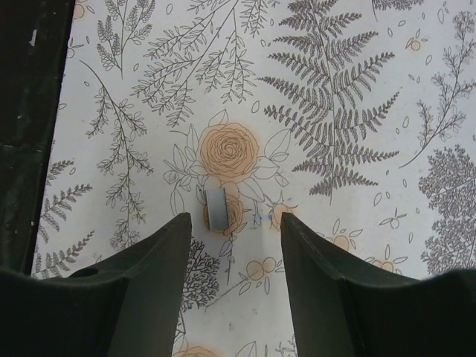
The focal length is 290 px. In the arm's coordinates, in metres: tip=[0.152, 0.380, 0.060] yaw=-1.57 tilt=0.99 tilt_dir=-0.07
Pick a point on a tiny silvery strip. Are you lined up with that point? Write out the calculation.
Tiny silvery strip: pixel (216, 196)
Where the gripper would land, going straight down: (229, 218)
Offset right in the picture ≈ -0.009 m
Offset up in the picture ≈ 0.014 m
Picture right, in the arm's axes = (cos(yaw), sin(yaw)) = (cos(-1.57), sin(-1.57)) = (0.001, -1.000)
Picture up, in the arm's axes = (-sin(yaw), cos(yaw)) = (1.000, 0.001)
Move = offset right · picture right + offset up · picture up = -0.009 · (0.001, -1.000) + 0.014 · (1.000, 0.001) = (0.014, 0.009) m
New position = tip + move = (0.152, 0.380) + (0.014, 0.009) = (0.166, 0.389) m
Distance to move = √(0.014² + 0.009²) = 0.017 m
Lined up (within 0.02 m)? 0.017 < 0.02, so yes
